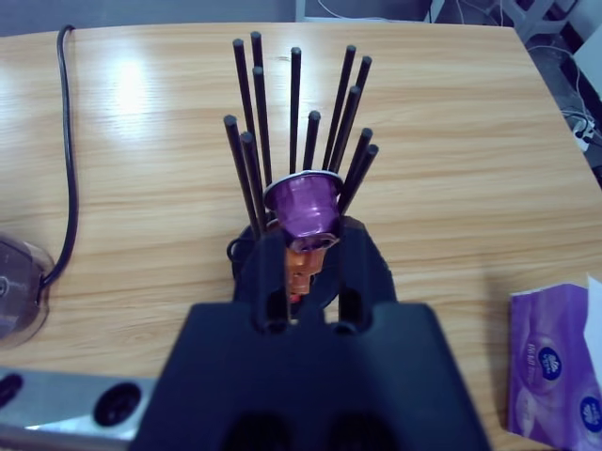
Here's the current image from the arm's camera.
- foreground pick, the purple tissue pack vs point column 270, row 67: purple tissue pack
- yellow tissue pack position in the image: Can't see any yellow tissue pack.
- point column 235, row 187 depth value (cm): 30.2
